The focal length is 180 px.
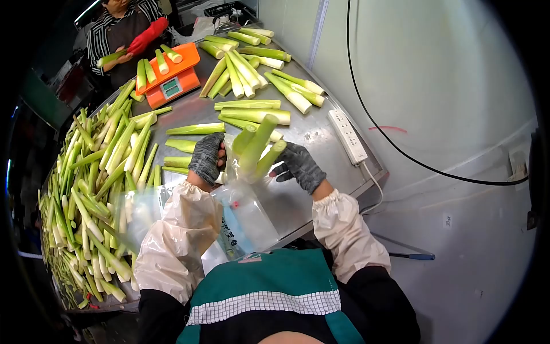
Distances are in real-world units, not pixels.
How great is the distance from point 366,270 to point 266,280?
0.628ft

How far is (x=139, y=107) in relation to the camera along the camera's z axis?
0.644 m

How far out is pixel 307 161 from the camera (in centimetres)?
32.8

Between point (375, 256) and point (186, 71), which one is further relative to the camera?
point (186, 71)

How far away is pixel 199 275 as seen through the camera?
0.296m

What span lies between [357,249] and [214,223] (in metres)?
0.296

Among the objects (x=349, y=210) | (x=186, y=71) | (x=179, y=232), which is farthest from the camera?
(x=186, y=71)

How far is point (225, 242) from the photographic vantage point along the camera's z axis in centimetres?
47.5

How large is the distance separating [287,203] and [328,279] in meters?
0.313

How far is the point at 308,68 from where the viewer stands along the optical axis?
0.709 meters

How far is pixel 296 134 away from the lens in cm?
59.3

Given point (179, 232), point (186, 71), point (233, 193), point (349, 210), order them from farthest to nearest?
point (186, 71) > point (233, 193) > point (349, 210) > point (179, 232)

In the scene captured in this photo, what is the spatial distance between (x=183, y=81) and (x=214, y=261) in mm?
669

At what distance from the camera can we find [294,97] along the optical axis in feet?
1.972

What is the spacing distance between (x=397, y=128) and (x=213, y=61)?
82.5 centimetres

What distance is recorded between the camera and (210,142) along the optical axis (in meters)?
0.318

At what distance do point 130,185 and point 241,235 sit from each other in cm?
43.0

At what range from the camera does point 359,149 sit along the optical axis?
1.801 ft

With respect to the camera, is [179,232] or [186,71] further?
[186,71]

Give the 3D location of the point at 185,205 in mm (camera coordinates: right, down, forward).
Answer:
(-153, 56, 271)

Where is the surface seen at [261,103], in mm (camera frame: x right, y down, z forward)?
(-46, -241, 574)

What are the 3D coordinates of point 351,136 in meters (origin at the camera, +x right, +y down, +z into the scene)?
(0.266, -0.128, 0.562)

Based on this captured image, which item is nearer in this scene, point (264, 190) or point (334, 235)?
point (334, 235)
